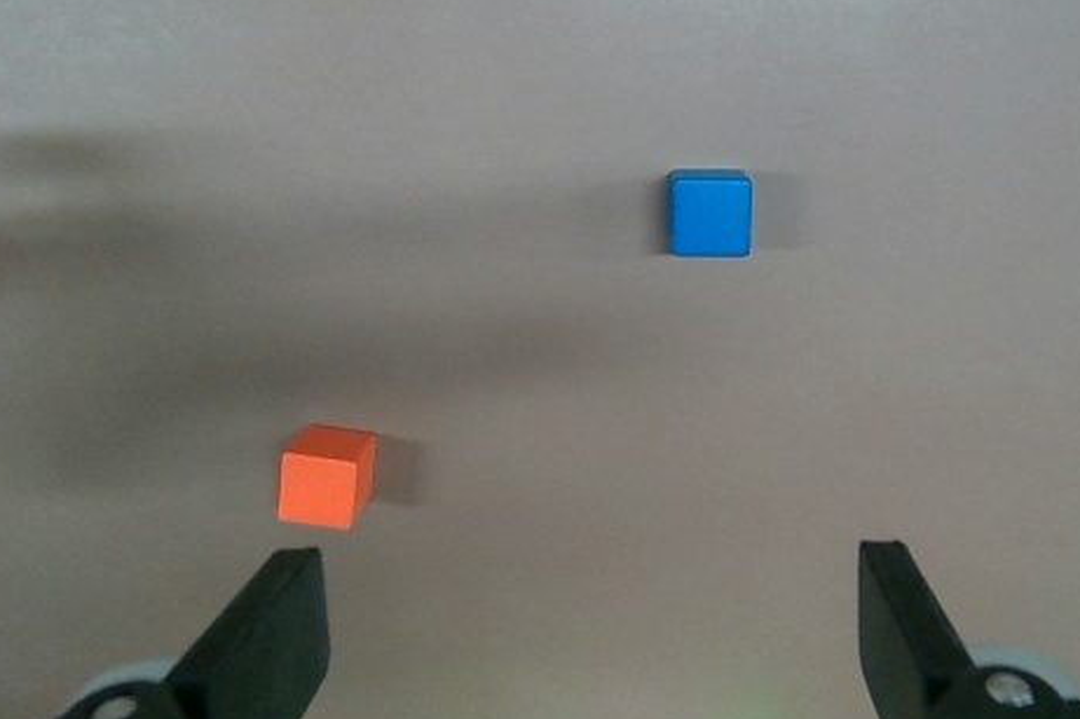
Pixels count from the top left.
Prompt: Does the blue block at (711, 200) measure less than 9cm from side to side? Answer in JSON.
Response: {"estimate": true}

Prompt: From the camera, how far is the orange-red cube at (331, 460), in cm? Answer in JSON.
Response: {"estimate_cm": 60.1}

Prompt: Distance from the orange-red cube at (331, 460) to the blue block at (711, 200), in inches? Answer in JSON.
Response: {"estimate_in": 12.0}

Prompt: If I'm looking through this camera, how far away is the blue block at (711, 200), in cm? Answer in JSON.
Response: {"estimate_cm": 56.4}

